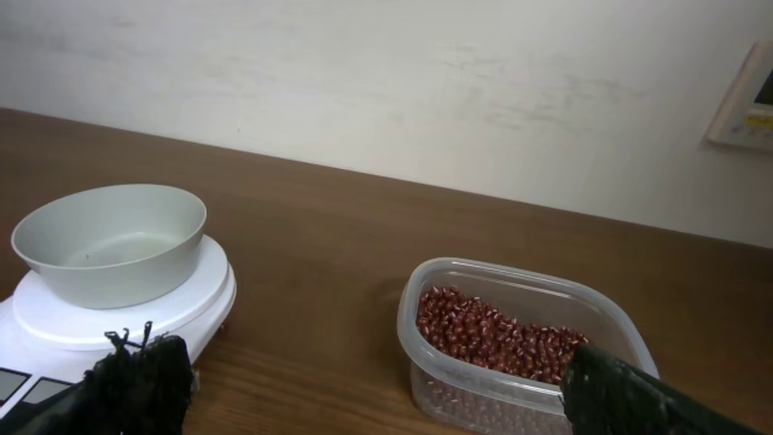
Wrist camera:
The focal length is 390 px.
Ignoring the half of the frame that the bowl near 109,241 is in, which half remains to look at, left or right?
right
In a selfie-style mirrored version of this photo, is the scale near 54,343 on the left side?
no
